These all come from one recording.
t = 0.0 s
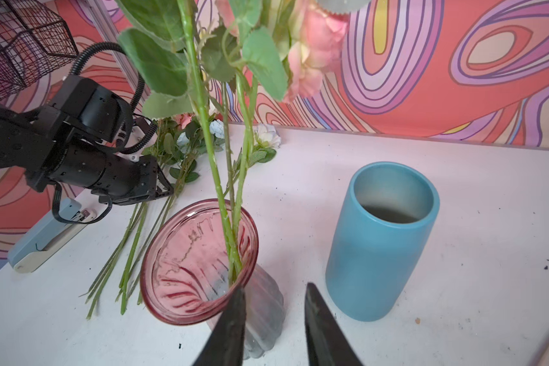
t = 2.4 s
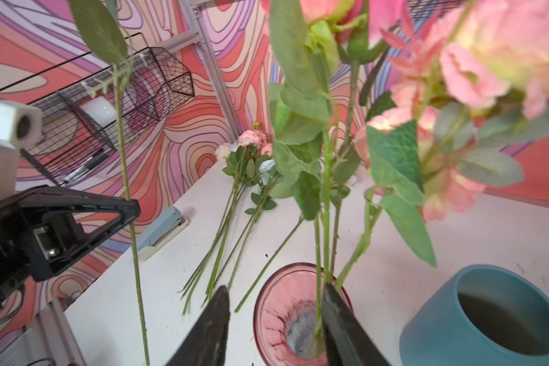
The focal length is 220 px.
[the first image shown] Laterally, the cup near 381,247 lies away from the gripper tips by 9.2 cm right.
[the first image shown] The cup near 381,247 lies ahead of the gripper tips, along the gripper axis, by 7.8 cm.
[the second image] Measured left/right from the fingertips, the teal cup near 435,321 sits 16.5 cm right.
